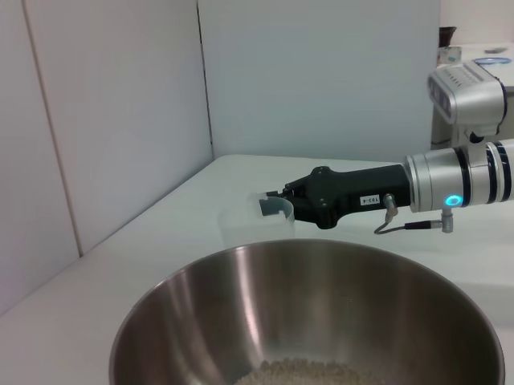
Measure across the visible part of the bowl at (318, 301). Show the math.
True size ≈ 21.8 cm
Opposite edges: (130, 312), (481, 312)
Size in the image = 481 - 130 = 351 px
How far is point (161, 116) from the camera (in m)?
0.740
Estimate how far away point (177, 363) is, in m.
0.345
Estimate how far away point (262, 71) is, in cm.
85.3
